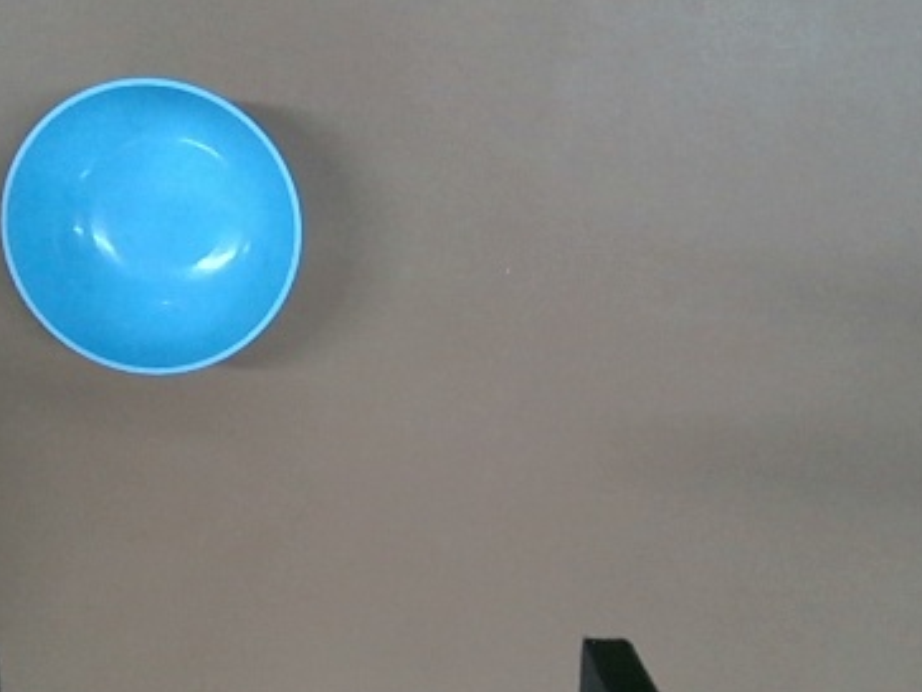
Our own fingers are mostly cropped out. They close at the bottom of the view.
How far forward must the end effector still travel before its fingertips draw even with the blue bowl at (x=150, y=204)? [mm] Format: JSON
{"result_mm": 333}

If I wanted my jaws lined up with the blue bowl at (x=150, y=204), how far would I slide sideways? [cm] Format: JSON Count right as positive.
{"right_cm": -9}

